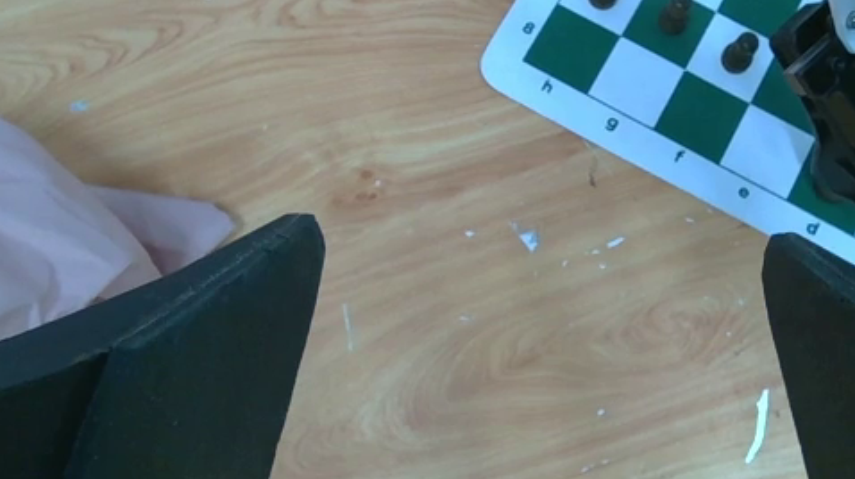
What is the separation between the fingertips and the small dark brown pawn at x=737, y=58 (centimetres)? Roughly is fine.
approximately 26 centimetres
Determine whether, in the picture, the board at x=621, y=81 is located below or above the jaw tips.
above
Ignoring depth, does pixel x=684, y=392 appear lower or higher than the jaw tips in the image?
lower
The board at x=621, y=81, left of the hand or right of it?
right
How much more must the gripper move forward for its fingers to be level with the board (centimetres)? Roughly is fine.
approximately 20 centimetres
